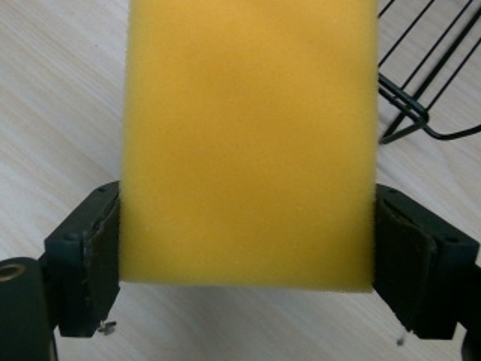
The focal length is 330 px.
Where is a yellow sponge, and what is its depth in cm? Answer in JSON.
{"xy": [247, 191], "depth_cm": 8.2}
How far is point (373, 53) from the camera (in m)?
0.083
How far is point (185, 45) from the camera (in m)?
0.082
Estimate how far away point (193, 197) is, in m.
0.083
